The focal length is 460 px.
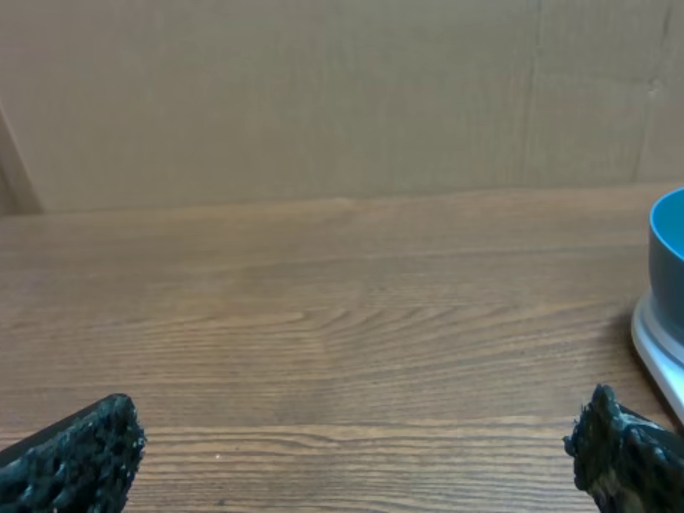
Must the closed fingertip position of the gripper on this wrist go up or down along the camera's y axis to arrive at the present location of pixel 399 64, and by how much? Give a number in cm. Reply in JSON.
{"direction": "up", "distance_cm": 25.9}

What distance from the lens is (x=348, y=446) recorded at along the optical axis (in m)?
0.278

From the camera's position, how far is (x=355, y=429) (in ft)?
0.949

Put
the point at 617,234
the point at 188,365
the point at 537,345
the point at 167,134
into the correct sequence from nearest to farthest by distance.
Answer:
the point at 537,345, the point at 188,365, the point at 617,234, the point at 167,134

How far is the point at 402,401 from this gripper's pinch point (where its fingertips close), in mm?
221

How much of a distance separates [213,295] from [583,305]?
0.327 m

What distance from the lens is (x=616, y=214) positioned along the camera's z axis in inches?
19.49

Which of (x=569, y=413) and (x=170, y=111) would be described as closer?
(x=569, y=413)

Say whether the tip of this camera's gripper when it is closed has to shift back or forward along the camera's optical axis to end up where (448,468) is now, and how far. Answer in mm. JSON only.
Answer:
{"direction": "forward", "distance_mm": 163}

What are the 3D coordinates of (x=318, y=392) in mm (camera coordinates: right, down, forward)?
(-16, 94, 319)

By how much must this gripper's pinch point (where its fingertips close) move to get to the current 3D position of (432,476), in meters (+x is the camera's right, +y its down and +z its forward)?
(0.046, 0.089, 0.160)

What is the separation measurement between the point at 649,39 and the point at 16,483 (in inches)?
25.63

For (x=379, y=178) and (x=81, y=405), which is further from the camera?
(x=379, y=178)

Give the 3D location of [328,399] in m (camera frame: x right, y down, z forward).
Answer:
(-0.009, 0.097, 0.313)

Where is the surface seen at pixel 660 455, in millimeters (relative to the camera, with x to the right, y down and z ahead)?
(50, 31, 69)

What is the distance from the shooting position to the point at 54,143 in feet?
2.044

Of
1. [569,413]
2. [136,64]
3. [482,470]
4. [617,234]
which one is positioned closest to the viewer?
[482,470]

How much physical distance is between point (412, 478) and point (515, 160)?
1.483 feet

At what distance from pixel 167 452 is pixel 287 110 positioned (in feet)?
1.373

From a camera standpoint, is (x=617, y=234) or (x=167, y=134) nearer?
(x=617, y=234)

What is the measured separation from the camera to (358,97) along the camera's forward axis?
0.562m

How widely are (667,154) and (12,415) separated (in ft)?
2.387

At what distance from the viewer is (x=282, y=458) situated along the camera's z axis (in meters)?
0.277

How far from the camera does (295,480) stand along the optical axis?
263 mm

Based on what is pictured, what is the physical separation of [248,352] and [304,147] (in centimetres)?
32.1

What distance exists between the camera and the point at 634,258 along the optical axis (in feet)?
1.367

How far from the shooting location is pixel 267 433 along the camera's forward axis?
294mm
